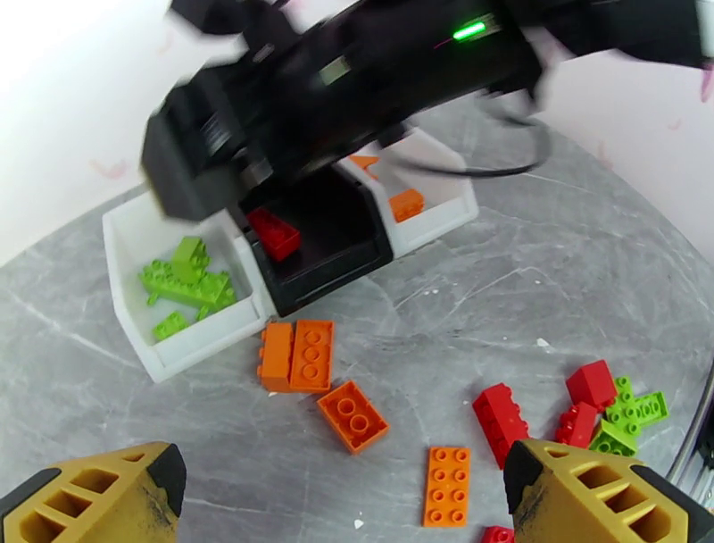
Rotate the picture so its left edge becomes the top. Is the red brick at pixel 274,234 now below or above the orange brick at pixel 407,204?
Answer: above
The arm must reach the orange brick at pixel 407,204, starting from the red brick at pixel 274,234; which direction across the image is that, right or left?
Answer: right
